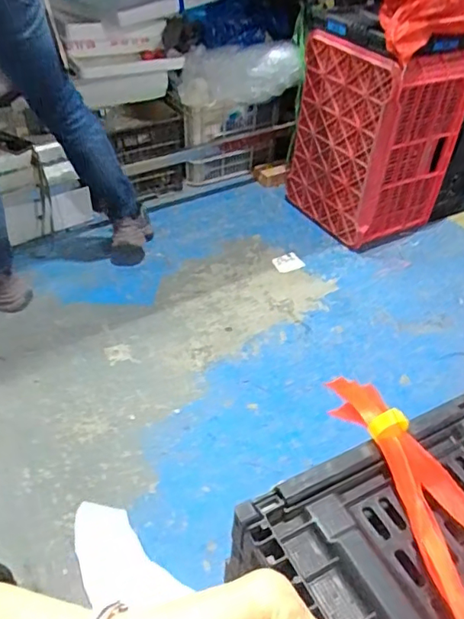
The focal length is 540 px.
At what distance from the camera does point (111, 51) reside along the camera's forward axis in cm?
186.6

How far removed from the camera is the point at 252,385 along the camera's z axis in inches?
54.32

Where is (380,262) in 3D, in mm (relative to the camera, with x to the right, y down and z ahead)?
(480, -153, 1755)

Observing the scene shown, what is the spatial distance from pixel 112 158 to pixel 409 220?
1.002 meters

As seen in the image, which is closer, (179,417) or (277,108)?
(179,417)

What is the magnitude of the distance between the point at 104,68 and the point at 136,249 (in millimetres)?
646

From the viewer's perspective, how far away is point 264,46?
185.0 centimetres

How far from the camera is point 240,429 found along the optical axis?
1.259 metres

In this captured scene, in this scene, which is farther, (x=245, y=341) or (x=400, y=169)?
(x=400, y=169)

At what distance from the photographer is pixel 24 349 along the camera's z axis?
1429 mm

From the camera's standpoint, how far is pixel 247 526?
14.27 inches

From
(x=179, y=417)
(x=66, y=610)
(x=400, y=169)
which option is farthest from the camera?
(x=400, y=169)

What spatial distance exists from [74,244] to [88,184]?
0.204m

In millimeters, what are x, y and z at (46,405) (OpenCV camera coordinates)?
(-450, 233, 1320)

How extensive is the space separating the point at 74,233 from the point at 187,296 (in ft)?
1.625

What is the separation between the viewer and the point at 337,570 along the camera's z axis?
1.165 ft

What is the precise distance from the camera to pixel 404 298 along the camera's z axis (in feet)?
5.313

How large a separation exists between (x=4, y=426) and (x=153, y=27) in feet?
4.586

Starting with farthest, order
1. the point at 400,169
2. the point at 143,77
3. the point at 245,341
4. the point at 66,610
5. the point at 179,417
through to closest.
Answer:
the point at 143,77 > the point at 400,169 > the point at 245,341 > the point at 179,417 > the point at 66,610

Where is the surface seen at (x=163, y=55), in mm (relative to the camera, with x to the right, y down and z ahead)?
(-248, -924, 1932)

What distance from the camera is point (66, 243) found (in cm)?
176.0

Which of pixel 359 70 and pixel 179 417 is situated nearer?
pixel 179 417

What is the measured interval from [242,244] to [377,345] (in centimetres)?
59.0
